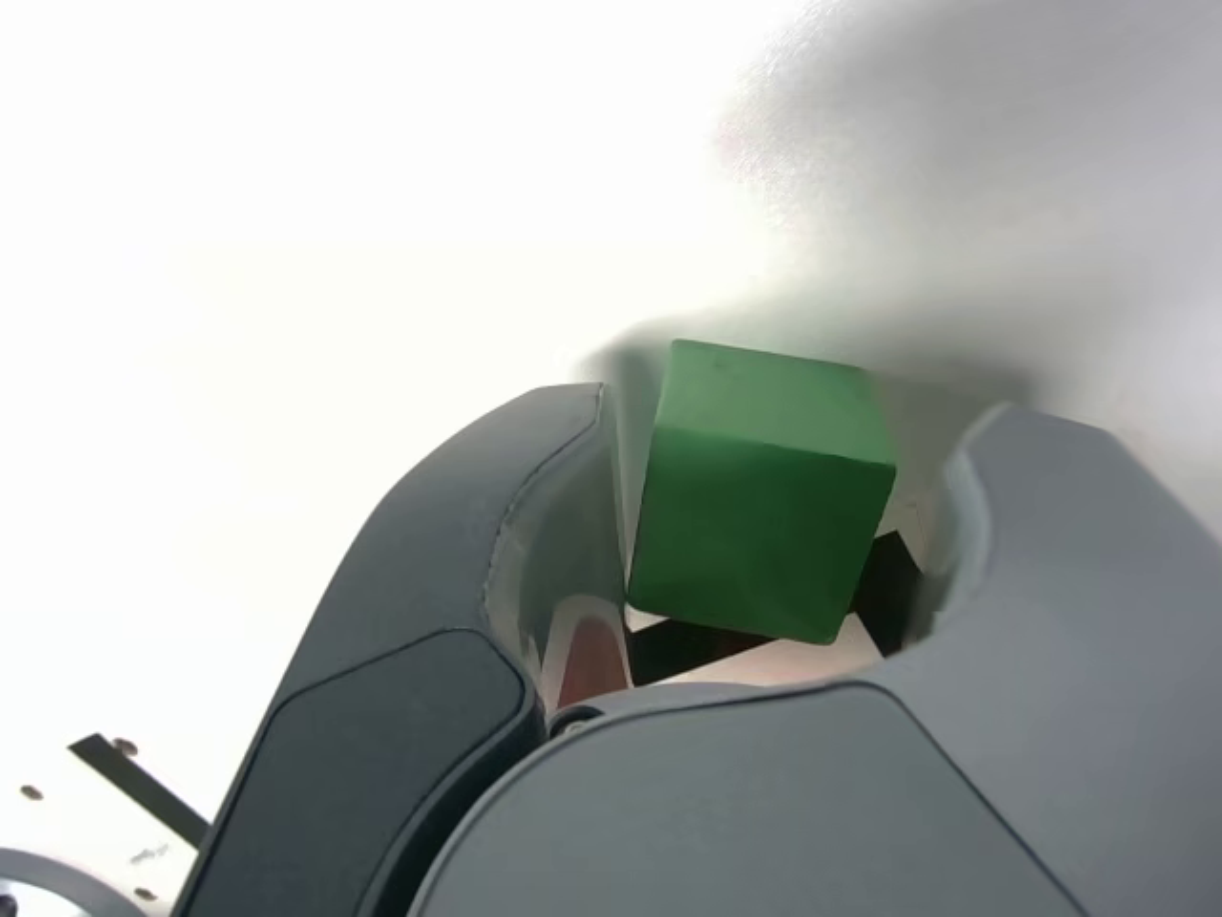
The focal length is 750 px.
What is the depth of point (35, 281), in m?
0.173
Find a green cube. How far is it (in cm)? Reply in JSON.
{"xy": [760, 486], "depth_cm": 11.7}
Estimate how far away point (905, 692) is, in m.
0.060
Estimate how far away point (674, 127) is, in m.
0.136
